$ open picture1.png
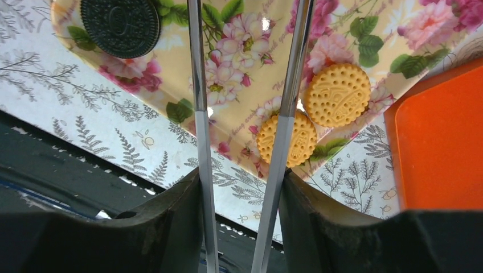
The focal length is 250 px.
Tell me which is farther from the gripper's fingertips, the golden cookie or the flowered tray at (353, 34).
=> flowered tray
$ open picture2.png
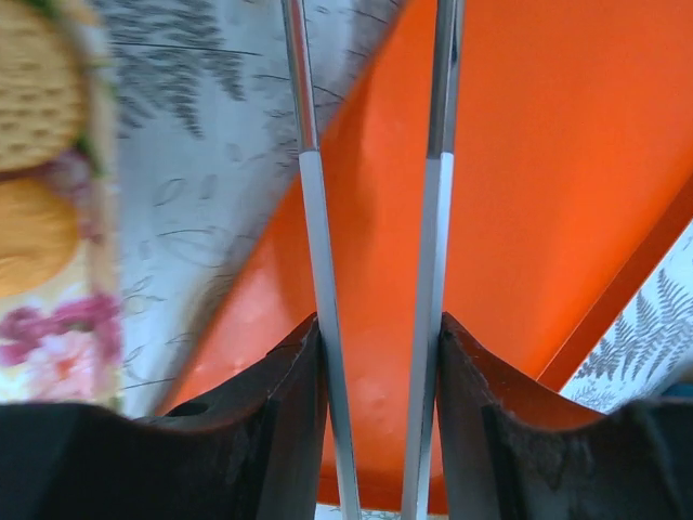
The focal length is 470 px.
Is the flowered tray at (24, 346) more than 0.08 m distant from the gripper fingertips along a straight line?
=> Yes
